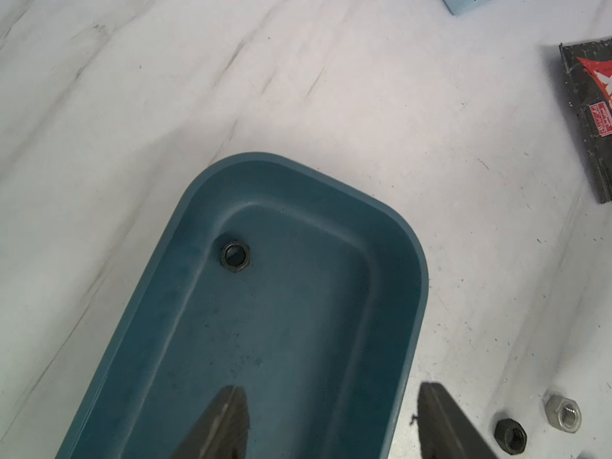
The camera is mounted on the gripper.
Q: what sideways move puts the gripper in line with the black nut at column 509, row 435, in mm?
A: right 151
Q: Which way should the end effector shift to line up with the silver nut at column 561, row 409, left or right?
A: right
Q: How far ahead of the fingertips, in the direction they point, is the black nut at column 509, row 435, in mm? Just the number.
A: 108
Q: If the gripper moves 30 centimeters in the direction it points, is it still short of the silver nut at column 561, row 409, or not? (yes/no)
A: No
